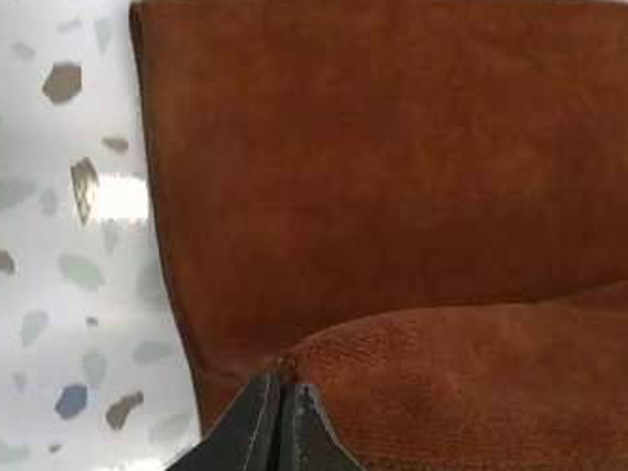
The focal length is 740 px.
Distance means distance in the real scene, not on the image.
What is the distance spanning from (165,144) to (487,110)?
16.5 cm

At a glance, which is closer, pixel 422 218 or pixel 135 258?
pixel 135 258

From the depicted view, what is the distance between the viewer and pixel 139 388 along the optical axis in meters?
0.322

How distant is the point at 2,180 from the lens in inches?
12.03

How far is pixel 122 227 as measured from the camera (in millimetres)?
321

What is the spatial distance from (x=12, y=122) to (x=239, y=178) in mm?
98

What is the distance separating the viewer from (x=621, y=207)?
408mm

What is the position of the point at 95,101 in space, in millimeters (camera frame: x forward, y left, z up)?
(319, 93, 57)

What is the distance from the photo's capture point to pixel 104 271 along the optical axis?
31.8 cm

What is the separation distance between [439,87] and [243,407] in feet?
0.917

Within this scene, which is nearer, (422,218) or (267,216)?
(267,216)

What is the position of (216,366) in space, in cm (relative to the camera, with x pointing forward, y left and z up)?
(32.3, 4.3, -5.7)

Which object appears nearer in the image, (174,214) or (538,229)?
(174,214)

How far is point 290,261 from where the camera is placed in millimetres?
342

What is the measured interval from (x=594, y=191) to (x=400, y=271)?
0.414ft

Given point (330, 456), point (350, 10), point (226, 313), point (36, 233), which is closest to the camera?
point (330, 456)

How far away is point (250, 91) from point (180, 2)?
1.90 inches

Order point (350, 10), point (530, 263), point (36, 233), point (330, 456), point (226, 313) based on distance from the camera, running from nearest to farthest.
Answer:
1. point (330, 456)
2. point (36, 233)
3. point (226, 313)
4. point (350, 10)
5. point (530, 263)

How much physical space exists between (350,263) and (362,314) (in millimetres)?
25

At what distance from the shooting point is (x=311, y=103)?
0.348 m

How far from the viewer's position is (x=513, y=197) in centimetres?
38.4

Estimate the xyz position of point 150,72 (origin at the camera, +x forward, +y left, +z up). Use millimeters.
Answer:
(322, 71, 70)

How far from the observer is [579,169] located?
1.309 feet
